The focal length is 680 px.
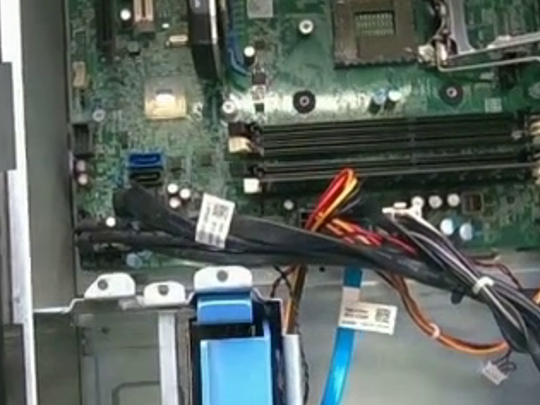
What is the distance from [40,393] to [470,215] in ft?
0.736

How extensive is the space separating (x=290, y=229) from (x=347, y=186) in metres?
0.034

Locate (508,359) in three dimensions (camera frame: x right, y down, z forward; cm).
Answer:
(12.1, 8.1, 35.0)

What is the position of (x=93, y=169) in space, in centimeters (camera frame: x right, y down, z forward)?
(-9.1, -1.7, 34.7)

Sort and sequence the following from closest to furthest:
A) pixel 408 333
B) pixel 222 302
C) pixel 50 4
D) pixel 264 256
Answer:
pixel 222 302
pixel 264 256
pixel 50 4
pixel 408 333

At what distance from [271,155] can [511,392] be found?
0.176 metres

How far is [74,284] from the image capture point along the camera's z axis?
34.5 cm

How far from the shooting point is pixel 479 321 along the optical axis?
0.358 m

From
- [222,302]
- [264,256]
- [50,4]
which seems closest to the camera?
[222,302]

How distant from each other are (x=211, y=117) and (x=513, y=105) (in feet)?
0.505

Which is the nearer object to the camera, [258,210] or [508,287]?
[508,287]

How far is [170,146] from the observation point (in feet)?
1.154

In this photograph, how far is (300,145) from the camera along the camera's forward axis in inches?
13.64

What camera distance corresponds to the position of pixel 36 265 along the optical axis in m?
0.275

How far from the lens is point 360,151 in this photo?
34.9cm

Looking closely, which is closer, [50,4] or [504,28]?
[50,4]

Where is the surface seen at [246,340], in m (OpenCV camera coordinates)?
(-0.007, 0.042, 0.202)

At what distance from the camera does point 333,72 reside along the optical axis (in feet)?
1.188

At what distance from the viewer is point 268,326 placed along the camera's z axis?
0.209 meters

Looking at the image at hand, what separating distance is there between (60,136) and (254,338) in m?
0.178

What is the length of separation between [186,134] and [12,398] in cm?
19.4

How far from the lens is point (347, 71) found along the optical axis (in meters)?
0.363

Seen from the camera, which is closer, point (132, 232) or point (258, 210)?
point (132, 232)
